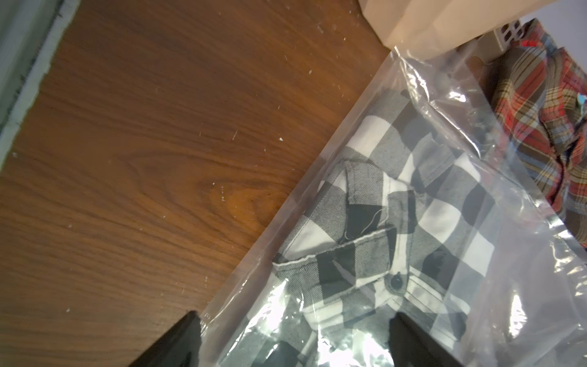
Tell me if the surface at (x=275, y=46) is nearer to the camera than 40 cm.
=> Yes
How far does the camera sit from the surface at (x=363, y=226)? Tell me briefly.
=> About 21 cm.
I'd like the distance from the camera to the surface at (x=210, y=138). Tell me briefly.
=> Approximately 17 cm.
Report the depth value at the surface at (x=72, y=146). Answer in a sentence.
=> It's 14 cm away.
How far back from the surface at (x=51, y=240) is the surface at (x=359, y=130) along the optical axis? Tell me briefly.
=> Estimated 8 cm.
